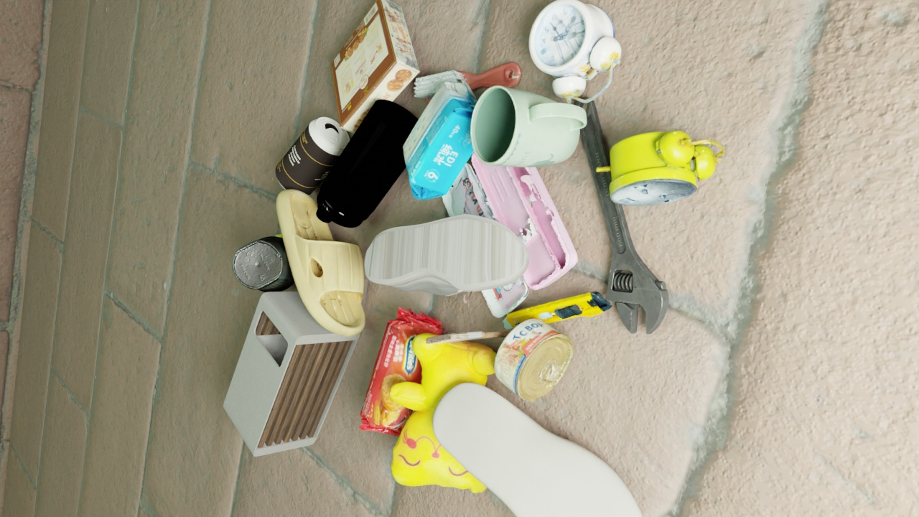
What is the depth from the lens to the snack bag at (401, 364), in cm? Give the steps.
Opposite edges: (421, 313), (372, 431)
Physical size across the line of sight ≈ 17.2 cm
Size in the image = √((421 − 372)² + (431 − 313)²) = 128 px
Focal length ≈ 660 px
Distance = focal length × physical size / size in the image = 660 × 17.2 / 128 = 88.7 cm
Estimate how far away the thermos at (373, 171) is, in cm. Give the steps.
Opposite edges: (406, 108), (333, 223)
Physical size across the line of sight ≈ 19.6 cm
Size in the image = √((406 − 333)² + (223 − 108)²) = 136 px
Distance = focal length × physical size / size in the image = 660 × 19.6 / 136 = 95.1 cm
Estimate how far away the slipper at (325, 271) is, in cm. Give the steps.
Opposite edges: (304, 193), (345, 336)
Physical size across the line of sight ≈ 22.5 cm
Size in the image = √((345 − 304)² + (336 − 193)²) = 149 px
Distance = focal length × physical size / size in the image = 660 × 22.5 / 149 = 99.7 cm
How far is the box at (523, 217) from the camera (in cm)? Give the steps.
Opposite edges: (475, 156), (537, 290)
Physical size across the line of sight ≈ 18.1 cm
Size in the image = √((537 − 475)² + (290 − 156)²) = 148 px
Distance = focal length × physical size / size in the image = 660 × 18.1 / 148 = 80.7 cm
